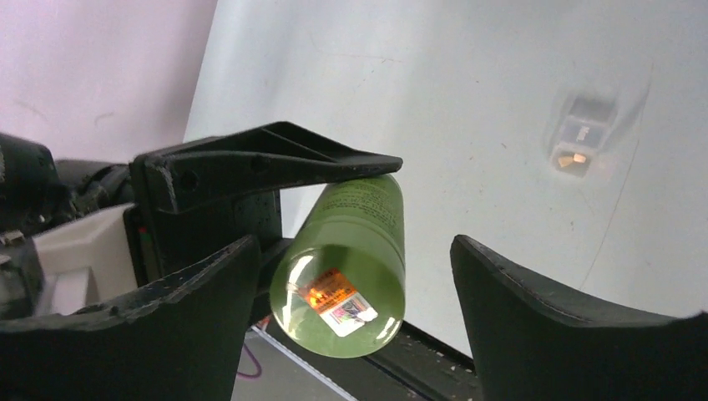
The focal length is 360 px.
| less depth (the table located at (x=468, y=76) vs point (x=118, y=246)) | point (x=118, y=246) |
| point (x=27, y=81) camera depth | 19.7 inches |
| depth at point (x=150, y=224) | 5.6 inches |
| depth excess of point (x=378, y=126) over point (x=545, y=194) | 3.8 inches |
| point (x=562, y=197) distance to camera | 14.8 inches |
